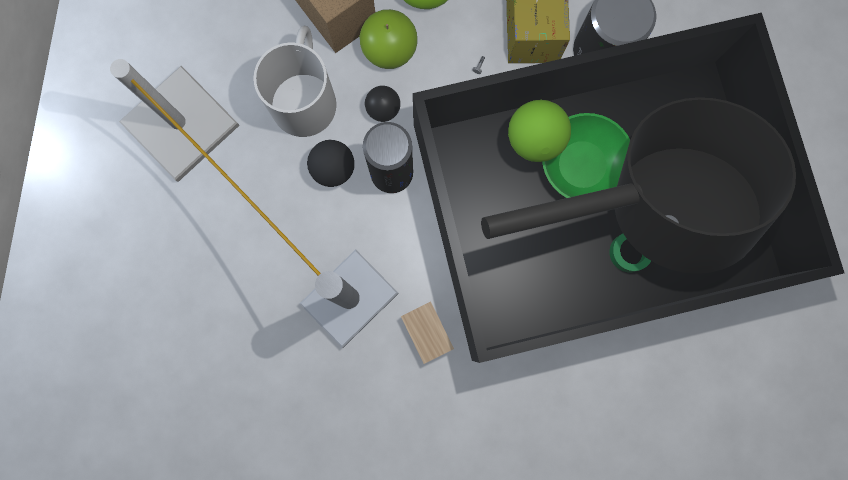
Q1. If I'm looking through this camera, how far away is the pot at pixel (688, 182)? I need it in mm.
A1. 886

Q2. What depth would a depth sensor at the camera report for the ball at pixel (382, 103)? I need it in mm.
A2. 911

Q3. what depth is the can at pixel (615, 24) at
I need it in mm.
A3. 856

